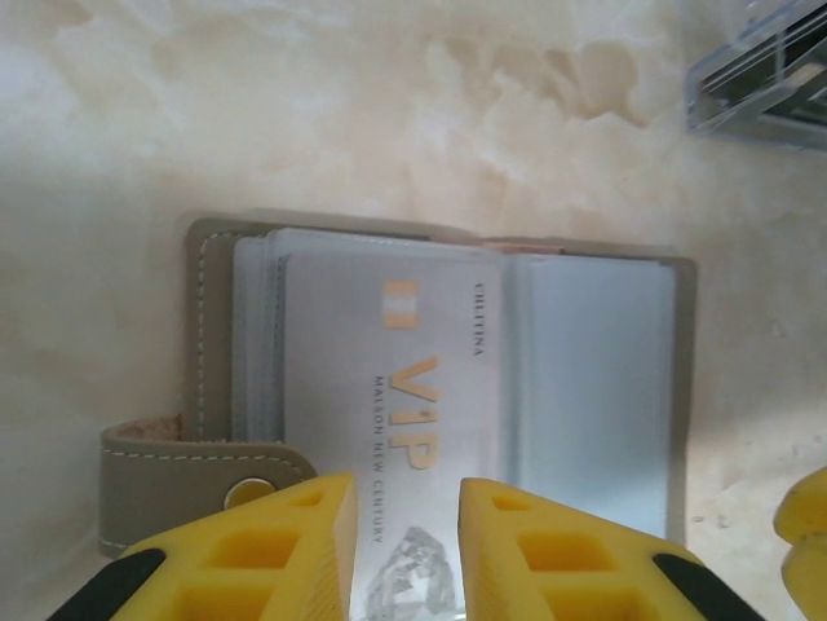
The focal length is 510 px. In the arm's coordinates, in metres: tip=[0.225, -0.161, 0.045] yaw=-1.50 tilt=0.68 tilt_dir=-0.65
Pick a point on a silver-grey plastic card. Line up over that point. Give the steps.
Silver-grey plastic card: pixel (392, 337)
Spot straight below the gripper: (359, 470)
Error right in the image ≈ 0.008 m
Error up in the image ≈ 0.030 m
Image right, in the arm's axes = (cos(yaw), sin(yaw)) = (cos(-1.50), sin(-1.50)) = (0.071, -0.997)
Image up, in the arm's axes = (-sin(yaw), cos(yaw)) = (0.997, 0.071)
Move = error right × image right + error up × image up = 0.008 × (0.071, -0.997) + 0.030 × (0.997, 0.071) = (0.030, -0.006) m
Target = tip + move = (0.225, -0.161) + (0.030, -0.006) = (0.255, -0.167) m
Distance to move = √(0.030² + (-0.006)²) = 0.031 m
Lined up before the move (within 0.02 m)? 0.031 ≥ 0.02, so no
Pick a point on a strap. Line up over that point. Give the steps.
Strap: pixel (162, 481)
Spot straight below the gripper: (359, 470)
Error right in the image ≈ -0.041 m
Error up in the image ≈ 0.004 m
Image right, in the arm's axes = (cos(yaw), sin(yaw)) = (cos(-1.50), sin(-1.50)) = (0.071, -0.997)
Image up, in the arm's axes = (-sin(yaw), cos(yaw)) = (0.997, 0.071)
Move = error right × image right + error up × image up = -0.041 × (0.071, -0.997) + 0.004 × (0.997, 0.071) = (0.001, 0.041) m
Target = tip + move = (0.225, -0.161) + (0.001, 0.041) = (0.226, -0.120) m
Distance to move = √(0.001² + 0.041²) = 0.041 m
Lined up before the move (within 0.02 m)? 0.041 ≥ 0.02, so no
